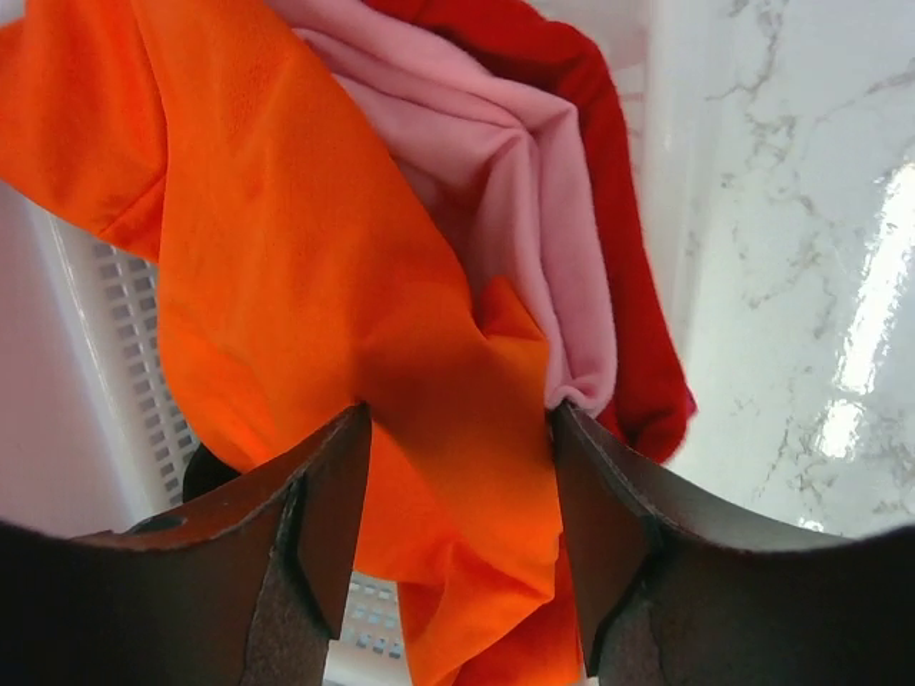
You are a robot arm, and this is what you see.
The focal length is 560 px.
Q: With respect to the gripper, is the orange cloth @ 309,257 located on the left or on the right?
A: Pretty sure it's left.
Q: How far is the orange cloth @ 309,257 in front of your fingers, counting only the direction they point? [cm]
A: That'd be 2.6 centimeters.
